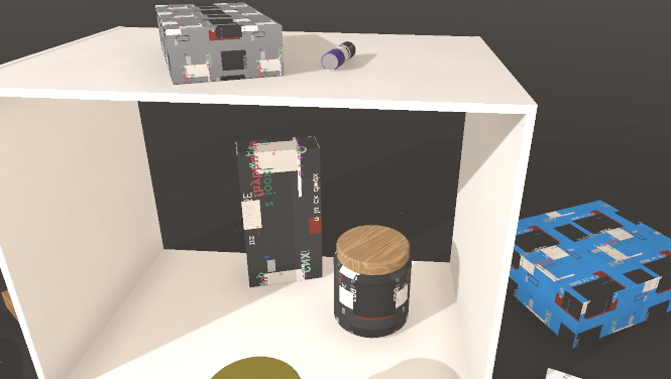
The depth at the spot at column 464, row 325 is 535 millimeters.
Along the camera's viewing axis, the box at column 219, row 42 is 358 millimeters out.
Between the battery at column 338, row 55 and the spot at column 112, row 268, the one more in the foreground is the battery at column 338, row 55.
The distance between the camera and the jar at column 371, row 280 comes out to 510 millimeters.
